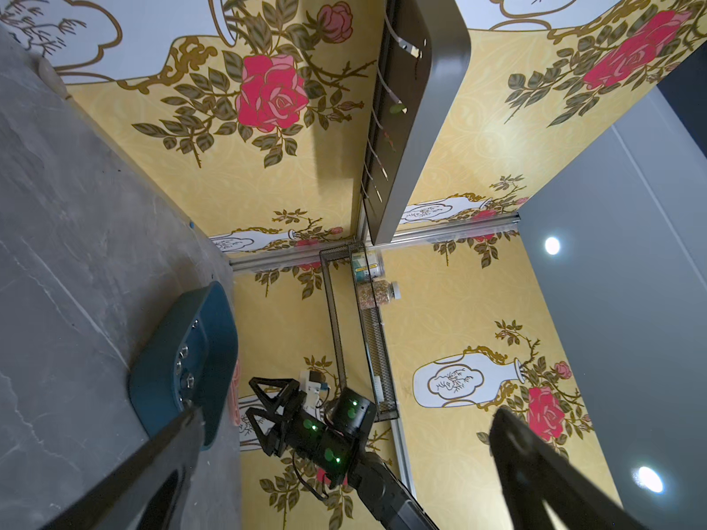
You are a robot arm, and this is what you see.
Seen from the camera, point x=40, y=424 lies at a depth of 24.9 cm.
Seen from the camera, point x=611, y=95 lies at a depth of 58.5 cm.
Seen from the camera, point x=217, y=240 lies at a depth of 77.6 cm.
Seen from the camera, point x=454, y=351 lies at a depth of 88.5 cm.
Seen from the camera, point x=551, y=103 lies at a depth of 56.8 cm.
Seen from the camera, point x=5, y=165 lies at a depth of 24.6 cm.
